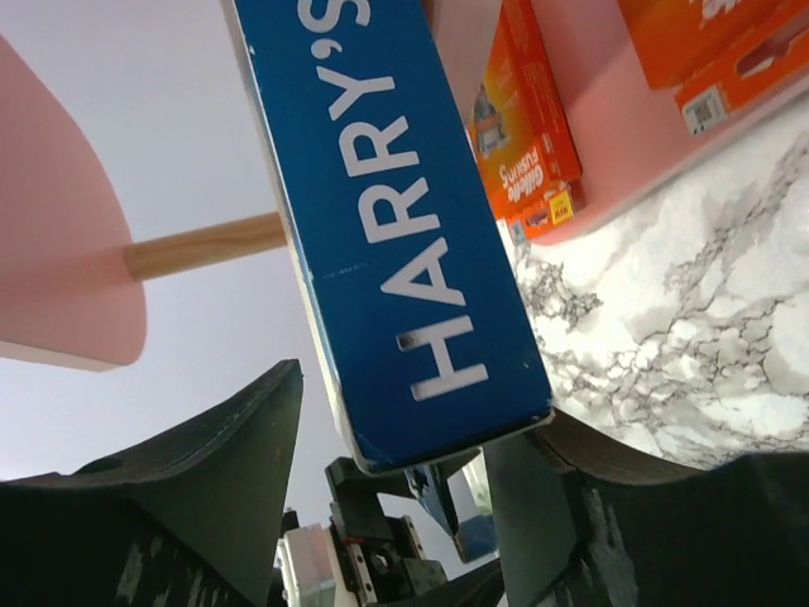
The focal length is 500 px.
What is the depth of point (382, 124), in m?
0.089
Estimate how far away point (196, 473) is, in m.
0.075
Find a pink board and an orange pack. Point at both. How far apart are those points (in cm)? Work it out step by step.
Pink board: pixel (633, 138), depth ≈ 27.9 cm
Orange pack: pixel (771, 53), depth ≈ 18.4 cm
Gap in the image plane ≈ 0.8 cm
Depth gap = 27.9 − 18.4 = 9.5 cm
Total distance = √(gap in the image plane² + depth gap²) = √(0.8² + 9.5²) = 9.5 cm
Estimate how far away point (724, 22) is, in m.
0.188
